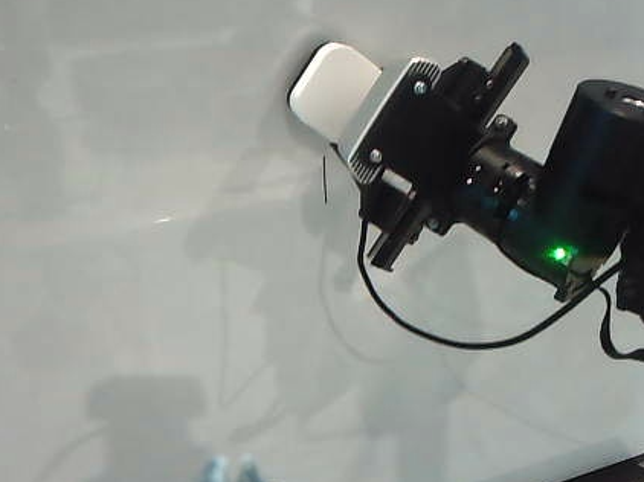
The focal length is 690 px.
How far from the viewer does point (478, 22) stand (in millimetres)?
526

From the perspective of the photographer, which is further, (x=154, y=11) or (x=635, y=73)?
(x=635, y=73)

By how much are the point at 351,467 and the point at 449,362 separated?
0.481 ft

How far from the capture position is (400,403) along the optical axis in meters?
0.694

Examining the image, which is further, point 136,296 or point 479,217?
point 136,296

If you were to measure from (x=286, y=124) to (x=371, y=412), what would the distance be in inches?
12.51

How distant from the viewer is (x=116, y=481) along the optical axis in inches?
24.18

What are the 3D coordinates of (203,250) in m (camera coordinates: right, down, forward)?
(-0.092, 0.008, 0.536)

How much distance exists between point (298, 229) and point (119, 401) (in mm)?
207

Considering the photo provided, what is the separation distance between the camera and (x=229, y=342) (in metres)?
0.587

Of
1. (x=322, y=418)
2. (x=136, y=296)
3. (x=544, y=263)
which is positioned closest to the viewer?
(x=544, y=263)

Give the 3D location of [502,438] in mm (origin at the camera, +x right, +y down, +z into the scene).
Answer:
(197, 215, 775)

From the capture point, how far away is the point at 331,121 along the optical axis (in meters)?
0.502

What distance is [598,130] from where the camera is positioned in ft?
1.158

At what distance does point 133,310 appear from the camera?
0.539 meters

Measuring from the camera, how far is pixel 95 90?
45.1 cm

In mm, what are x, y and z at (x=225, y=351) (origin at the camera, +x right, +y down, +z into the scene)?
(-82, 94, 589)

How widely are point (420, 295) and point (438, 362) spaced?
0.089 m

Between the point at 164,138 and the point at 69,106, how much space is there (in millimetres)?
66

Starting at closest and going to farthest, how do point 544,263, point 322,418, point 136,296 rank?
point 544,263
point 136,296
point 322,418

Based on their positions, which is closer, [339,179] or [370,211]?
[370,211]

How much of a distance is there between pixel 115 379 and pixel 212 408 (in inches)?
3.70

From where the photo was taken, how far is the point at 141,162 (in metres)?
0.485
